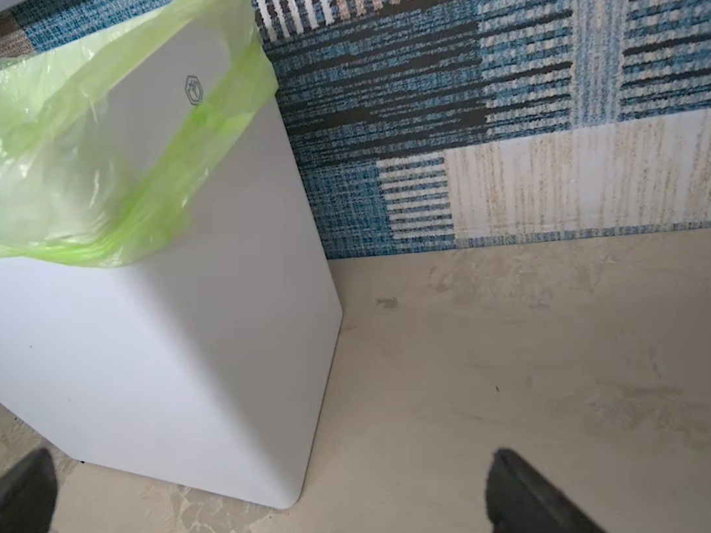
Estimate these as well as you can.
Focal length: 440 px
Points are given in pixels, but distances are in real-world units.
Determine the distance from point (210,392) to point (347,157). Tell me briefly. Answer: The estimated distance from point (347,157) to point (210,392) is 30.4 centimetres.
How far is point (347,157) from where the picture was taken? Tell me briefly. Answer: The camera depth at point (347,157) is 48.5 centimetres.
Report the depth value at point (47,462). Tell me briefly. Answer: Judging by eye, point (47,462) is 8.4 centimetres from the camera.
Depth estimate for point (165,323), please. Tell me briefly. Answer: Judging by eye, point (165,323) is 21.1 centimetres from the camera.
